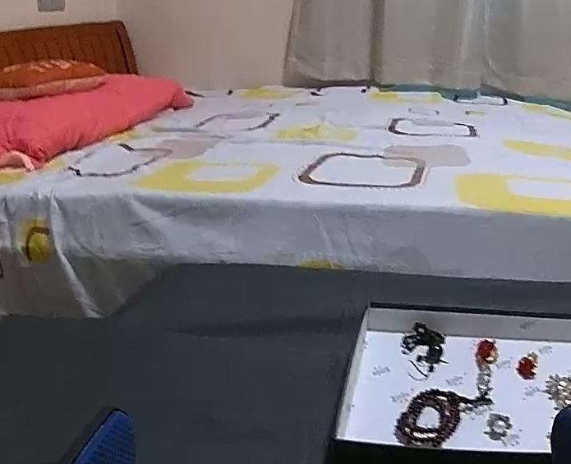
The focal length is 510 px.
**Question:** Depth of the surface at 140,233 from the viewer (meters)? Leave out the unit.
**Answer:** 0.823

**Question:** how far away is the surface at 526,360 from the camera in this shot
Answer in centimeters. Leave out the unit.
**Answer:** 44.2

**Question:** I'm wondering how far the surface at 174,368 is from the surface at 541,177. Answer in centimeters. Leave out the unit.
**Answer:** 69.7

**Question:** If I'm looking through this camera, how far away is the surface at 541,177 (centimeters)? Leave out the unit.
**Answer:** 81.9

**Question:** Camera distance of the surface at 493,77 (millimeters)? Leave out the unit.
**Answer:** 1830

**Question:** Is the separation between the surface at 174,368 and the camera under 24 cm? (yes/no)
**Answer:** no

